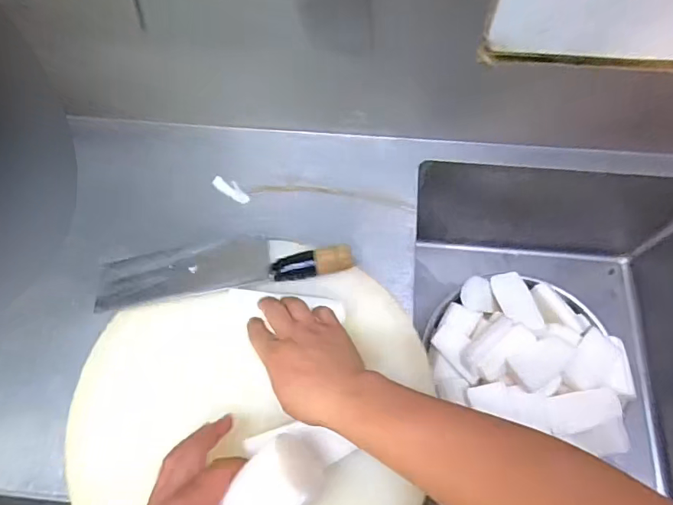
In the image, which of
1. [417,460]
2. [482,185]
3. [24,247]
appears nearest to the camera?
[417,460]

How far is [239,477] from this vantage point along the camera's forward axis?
39.8 centimetres

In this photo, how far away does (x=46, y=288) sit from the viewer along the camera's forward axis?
2.095 feet

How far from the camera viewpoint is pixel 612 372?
0.692m

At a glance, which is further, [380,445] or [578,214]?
[578,214]

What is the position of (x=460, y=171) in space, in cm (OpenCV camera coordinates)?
(23.4, -15.4, 88.0)

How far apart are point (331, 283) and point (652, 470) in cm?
67.1

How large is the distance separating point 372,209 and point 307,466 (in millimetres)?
368

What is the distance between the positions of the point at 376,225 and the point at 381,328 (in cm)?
17.7

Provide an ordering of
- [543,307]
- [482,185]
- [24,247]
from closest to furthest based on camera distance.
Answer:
[24,247], [543,307], [482,185]

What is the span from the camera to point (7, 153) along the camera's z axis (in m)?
0.584

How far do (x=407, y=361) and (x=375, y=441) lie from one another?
6.59 inches

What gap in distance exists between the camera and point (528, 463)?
1.044ft

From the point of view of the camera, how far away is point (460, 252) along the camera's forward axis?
36.69 inches

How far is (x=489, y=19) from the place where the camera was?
0.489 metres

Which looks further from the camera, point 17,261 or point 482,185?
point 482,185

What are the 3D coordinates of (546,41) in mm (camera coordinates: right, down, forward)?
(227, -228, 503)

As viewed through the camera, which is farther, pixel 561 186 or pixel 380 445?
pixel 561 186

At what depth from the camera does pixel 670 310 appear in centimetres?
78.4

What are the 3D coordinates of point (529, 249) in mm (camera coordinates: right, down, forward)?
(389, -7, 936)

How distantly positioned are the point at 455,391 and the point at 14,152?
2.223 ft

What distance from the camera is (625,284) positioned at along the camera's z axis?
2.927ft

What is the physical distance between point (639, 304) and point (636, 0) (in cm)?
59.5
